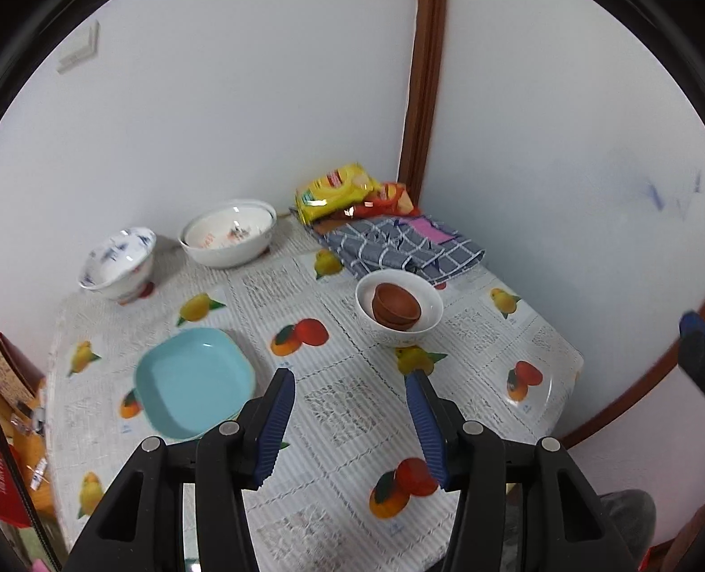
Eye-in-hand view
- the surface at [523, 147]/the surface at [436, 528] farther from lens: The surface at [523, 147]
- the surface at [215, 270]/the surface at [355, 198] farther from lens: The surface at [355, 198]
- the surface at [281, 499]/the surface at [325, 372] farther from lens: The surface at [325, 372]
